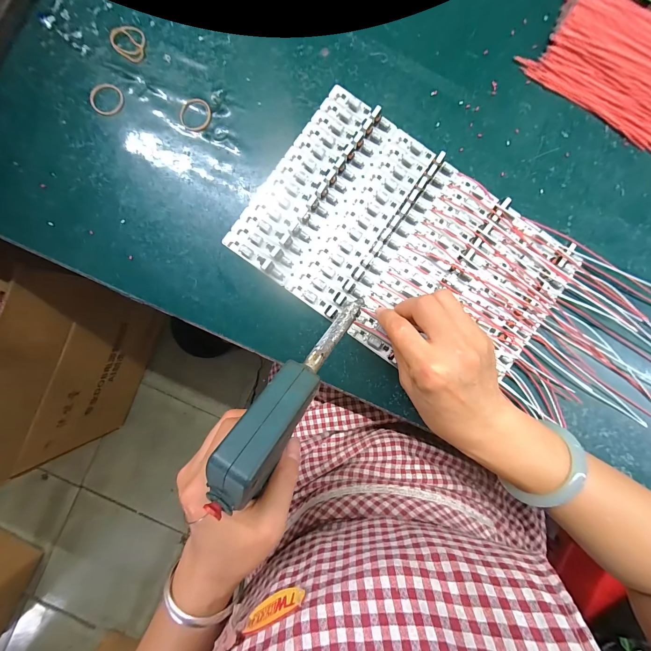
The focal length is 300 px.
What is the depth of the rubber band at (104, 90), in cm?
29.1
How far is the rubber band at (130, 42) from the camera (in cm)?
29.1
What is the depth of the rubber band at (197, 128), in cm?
28.9
